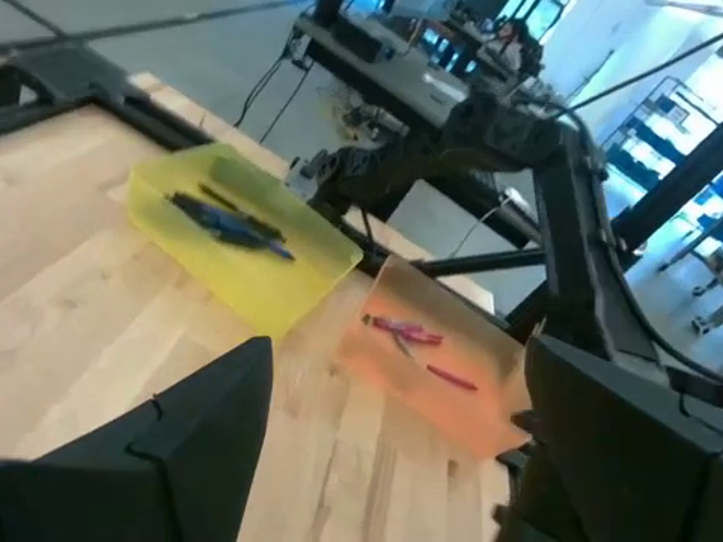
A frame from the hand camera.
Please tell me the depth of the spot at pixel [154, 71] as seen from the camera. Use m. 2.68m
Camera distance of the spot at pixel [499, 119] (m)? 0.41m
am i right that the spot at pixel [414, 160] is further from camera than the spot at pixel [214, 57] no
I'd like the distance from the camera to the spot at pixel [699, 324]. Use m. 4.26m
